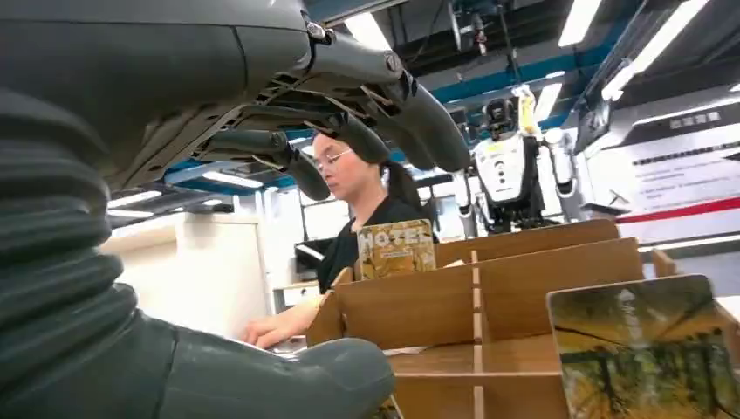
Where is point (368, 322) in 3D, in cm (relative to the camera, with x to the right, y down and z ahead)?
(-0.5, 6.6, 22.4)

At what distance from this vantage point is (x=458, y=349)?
0.211 meters

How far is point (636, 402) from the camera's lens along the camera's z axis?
0.112 metres

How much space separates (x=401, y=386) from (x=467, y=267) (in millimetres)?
86

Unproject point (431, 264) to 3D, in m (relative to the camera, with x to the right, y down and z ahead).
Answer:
(0.032, 0.030, 0.218)

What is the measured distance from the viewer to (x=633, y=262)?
0.193 meters

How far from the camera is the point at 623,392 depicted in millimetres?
113

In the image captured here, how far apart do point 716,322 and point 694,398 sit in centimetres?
2.3

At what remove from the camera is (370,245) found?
8.98 inches

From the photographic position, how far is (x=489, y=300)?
20.8 cm

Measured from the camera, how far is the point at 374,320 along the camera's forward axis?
223mm

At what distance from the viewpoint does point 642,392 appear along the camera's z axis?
0.112 metres

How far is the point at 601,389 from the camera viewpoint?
0.378 feet

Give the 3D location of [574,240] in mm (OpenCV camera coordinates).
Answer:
(117, 17, 219)
